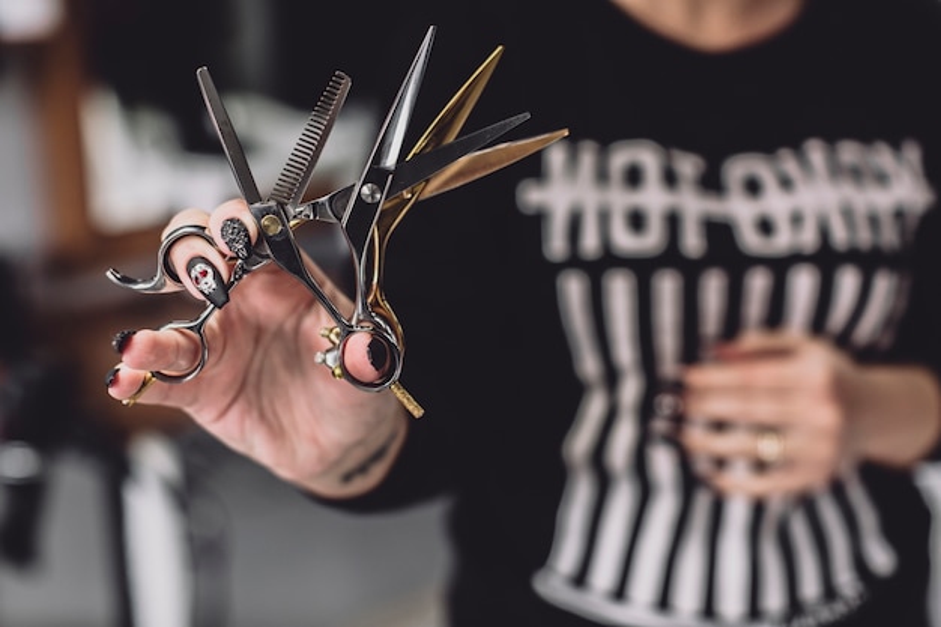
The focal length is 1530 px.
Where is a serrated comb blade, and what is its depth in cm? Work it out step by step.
Pixel: (310, 143)
Edge pixels: (281, 203), (344, 74)
Apparent size = sqrt((344 - 281)^2 + (203 - 74)^2) = 144 px
Actual size ≈ 5.7 cm
Depth = focal length * actual size / apparent size = 1530 * 5.7 / 144 = 60.6 cm
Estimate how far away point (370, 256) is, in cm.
61.8
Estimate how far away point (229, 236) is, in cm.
59.8
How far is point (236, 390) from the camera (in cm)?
67.4
